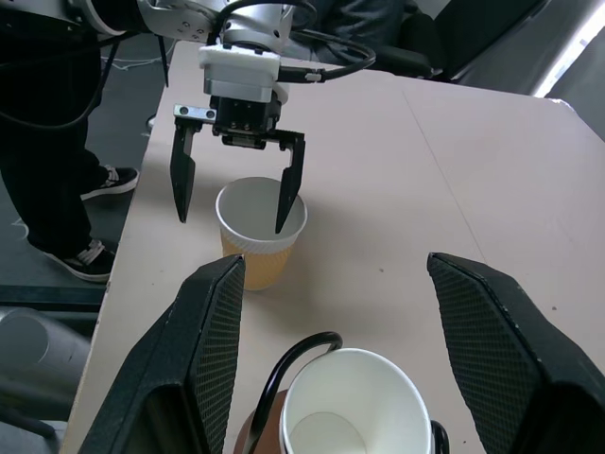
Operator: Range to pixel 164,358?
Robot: 6.2 cm or so.
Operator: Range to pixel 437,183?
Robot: 51.3 cm or so.
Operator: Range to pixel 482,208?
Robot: 49.5 cm or so.
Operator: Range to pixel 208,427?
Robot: 6.6 cm or so.
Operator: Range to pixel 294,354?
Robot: 19.3 cm or so.
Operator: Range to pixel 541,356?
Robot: 6.1 cm or so.
